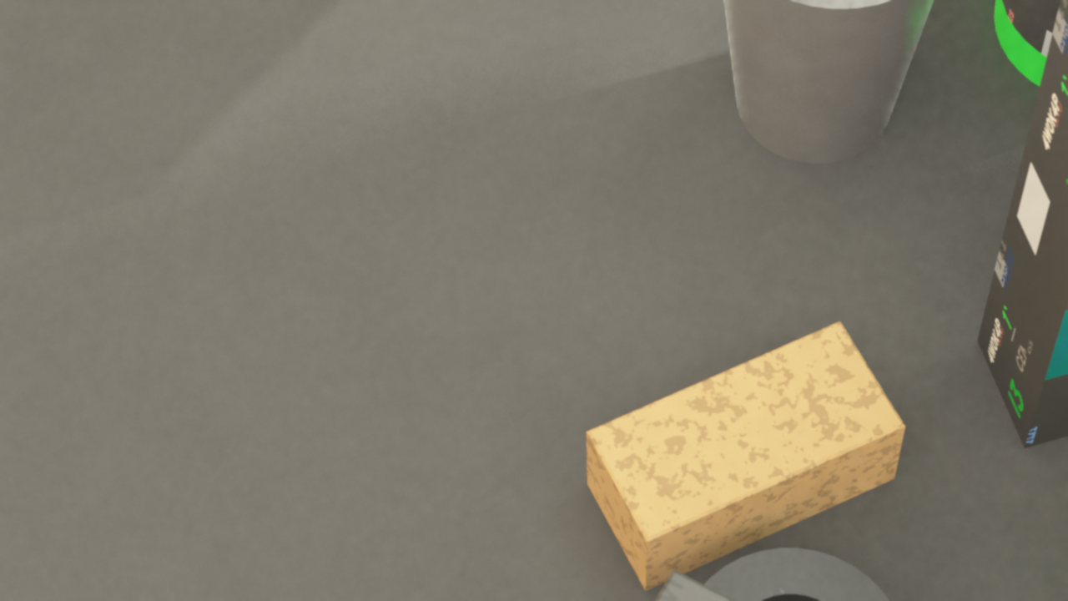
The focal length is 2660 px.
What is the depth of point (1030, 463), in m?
0.720
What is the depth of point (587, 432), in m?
0.692
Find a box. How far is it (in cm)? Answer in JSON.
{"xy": [743, 454], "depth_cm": 68.7}
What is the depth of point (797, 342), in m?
0.703
